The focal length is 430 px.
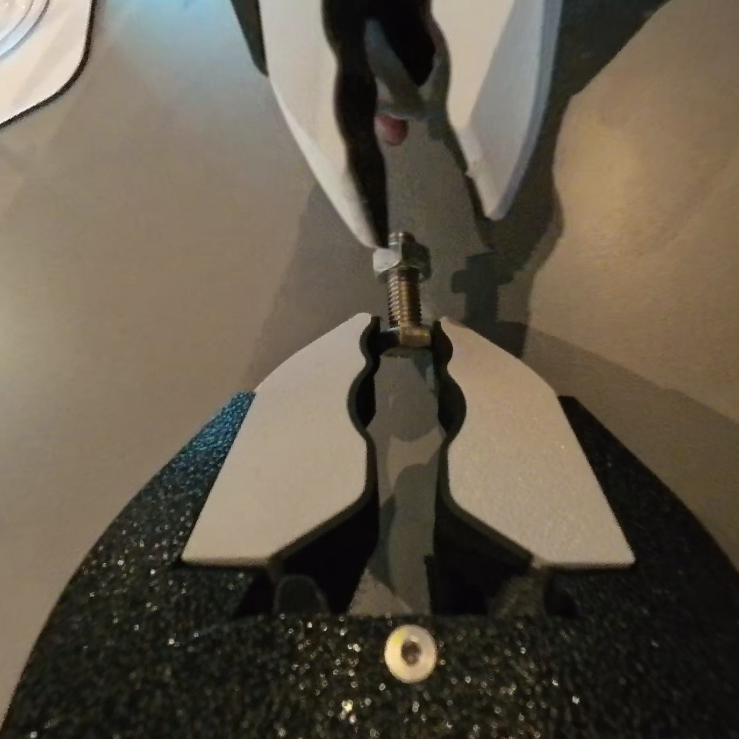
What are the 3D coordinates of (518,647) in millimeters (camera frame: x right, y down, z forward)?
(18, 32, 50)

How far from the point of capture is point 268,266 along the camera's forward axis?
0.188 metres

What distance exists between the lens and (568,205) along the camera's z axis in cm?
14.3

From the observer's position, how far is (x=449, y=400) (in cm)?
9.9

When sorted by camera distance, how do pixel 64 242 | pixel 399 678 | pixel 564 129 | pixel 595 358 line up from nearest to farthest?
pixel 399 678, pixel 595 358, pixel 564 129, pixel 64 242

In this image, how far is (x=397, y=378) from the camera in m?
0.151

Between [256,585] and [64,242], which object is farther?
[64,242]

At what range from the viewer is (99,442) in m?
0.197

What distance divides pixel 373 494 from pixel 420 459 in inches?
2.63

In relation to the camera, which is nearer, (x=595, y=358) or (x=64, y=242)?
(x=595, y=358)

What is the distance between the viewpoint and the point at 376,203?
0.112 metres

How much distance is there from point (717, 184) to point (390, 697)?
16.2cm

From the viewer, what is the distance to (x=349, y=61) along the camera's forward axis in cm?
10.4

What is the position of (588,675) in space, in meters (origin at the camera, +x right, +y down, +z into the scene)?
(0.025, 0.034, 0.047)

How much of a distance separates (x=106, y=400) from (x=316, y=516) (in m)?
0.169

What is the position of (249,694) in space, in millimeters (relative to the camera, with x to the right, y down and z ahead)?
(-12, 35, 49)

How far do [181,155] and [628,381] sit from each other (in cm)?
23.8

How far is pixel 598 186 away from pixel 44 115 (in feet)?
1.154

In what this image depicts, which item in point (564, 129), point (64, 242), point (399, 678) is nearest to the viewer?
point (399, 678)

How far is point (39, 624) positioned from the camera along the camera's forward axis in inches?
7.16

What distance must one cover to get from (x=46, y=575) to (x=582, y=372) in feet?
0.710

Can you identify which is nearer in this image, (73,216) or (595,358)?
(595,358)

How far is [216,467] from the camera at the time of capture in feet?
0.265
